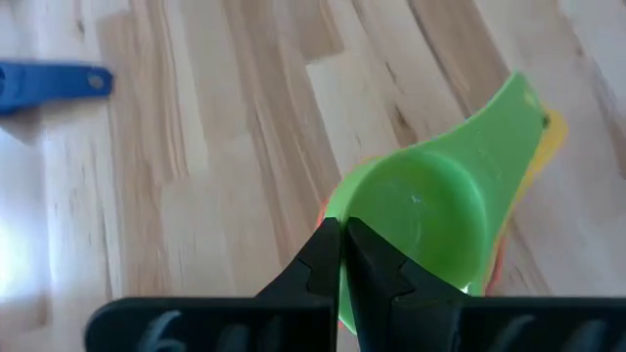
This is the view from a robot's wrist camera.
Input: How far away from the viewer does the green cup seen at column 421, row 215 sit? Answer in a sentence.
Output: Looking through the camera, the green cup seen at column 421, row 215 is about 0.131 m away.
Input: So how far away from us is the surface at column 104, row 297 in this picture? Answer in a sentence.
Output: The surface at column 104, row 297 lies at roughly 0.220 m from the camera.
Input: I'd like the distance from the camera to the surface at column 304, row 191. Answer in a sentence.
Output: The image puts the surface at column 304, row 191 at a depth of 0.218 m.
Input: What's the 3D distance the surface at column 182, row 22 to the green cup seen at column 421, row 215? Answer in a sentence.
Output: As the crow flies, the surface at column 182, row 22 to the green cup seen at column 421, row 215 is 0.255 m.
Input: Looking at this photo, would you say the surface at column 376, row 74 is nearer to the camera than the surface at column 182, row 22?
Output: Yes.
